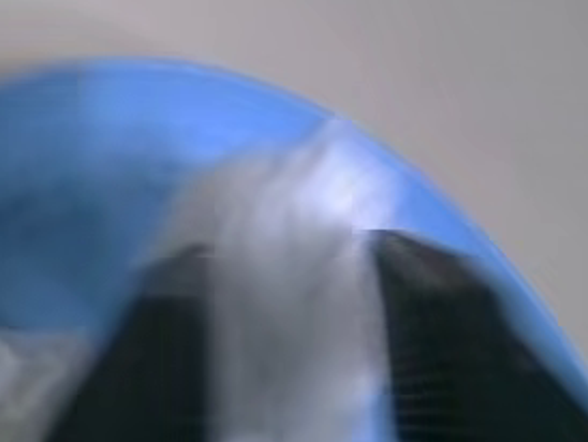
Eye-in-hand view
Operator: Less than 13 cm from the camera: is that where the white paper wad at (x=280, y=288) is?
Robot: Yes.
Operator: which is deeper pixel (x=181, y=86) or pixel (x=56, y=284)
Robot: pixel (x=181, y=86)
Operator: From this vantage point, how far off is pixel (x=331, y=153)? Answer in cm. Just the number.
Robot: 11.4
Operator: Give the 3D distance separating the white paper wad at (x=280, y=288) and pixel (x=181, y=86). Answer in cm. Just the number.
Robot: 9.9
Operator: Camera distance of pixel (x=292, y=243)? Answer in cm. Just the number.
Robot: 10.4
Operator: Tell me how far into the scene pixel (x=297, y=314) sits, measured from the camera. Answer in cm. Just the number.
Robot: 10.2
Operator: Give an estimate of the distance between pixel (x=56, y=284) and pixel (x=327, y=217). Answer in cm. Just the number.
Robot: 7.1
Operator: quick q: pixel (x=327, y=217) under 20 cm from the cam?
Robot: Yes.
